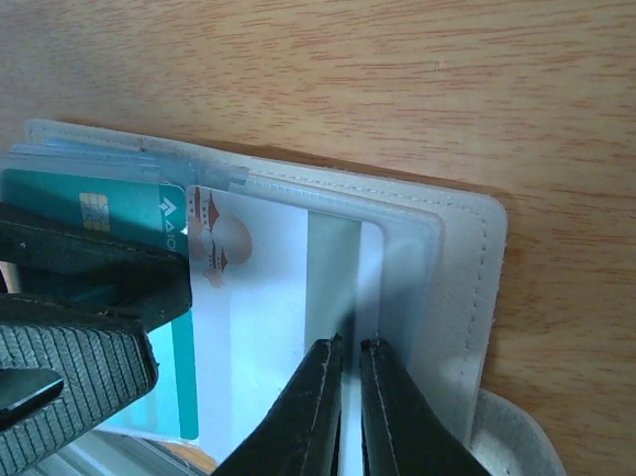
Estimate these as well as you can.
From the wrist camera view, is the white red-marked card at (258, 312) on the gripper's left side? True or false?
True.

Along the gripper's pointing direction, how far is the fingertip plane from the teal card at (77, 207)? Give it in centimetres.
3.3 centimetres.

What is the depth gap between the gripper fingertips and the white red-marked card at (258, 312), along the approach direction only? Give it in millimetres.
15 millimetres.

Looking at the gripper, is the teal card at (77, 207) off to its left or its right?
Left.

